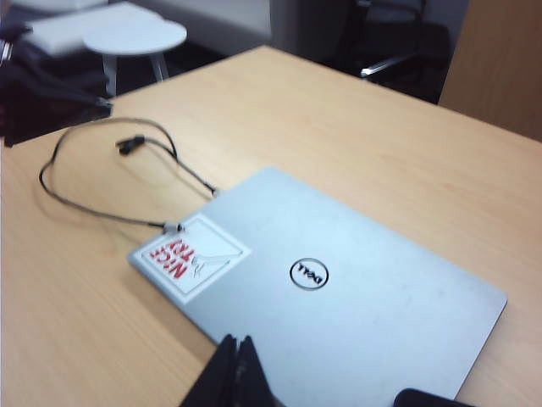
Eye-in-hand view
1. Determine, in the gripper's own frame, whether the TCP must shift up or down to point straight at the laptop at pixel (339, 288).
Shift down.
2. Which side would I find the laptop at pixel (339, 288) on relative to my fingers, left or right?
Going by the photo, right.
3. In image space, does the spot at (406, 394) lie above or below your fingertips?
In the picture, the spot at (406, 394) is below the fingertips.
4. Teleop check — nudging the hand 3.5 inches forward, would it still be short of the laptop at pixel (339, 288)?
Yes.
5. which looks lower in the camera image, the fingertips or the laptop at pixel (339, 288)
The fingertips are lower in the camera image.
